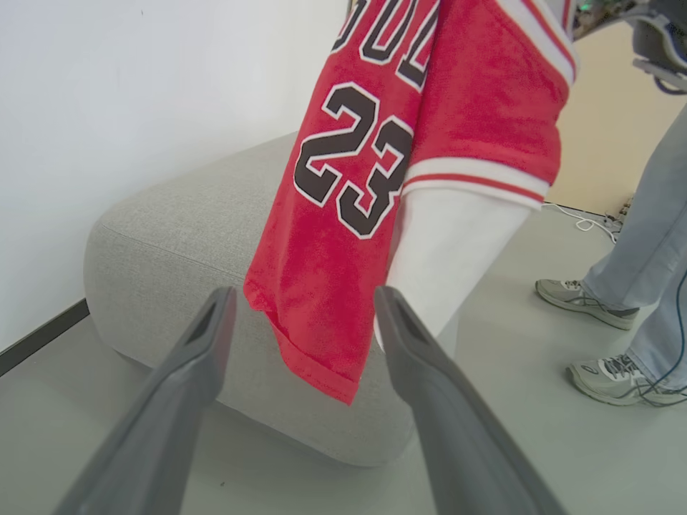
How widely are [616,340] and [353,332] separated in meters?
1.03

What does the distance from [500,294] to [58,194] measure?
1.12 m

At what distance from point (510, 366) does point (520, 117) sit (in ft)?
2.57

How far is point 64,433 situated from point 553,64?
76.9cm

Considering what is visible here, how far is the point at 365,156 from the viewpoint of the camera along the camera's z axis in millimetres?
229

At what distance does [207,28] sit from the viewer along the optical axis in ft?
2.64

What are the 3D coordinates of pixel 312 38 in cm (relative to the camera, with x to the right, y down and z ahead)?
(-12.2, -86.9, 136.0)

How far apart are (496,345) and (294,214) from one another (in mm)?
797

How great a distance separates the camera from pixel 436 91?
0.20 m

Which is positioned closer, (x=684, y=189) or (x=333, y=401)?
(x=333, y=401)

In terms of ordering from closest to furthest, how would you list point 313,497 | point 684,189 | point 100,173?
point 313,497 < point 100,173 < point 684,189

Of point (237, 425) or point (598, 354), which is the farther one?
point (598, 354)

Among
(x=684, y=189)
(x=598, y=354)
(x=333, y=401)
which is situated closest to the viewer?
(x=333, y=401)

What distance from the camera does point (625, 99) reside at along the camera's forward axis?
147.6 cm

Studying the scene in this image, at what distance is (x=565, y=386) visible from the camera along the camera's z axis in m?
0.82

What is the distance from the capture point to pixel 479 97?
0.623ft

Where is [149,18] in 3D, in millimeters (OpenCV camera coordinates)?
(-386, -480, 645)

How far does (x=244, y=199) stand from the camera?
0.52 metres

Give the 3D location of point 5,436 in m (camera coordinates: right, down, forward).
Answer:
(-0.545, 0.293, 0.507)

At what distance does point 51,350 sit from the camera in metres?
0.66

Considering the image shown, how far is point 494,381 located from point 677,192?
56.5cm

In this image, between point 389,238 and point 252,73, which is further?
point 252,73

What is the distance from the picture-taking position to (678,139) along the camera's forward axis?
2.483 feet
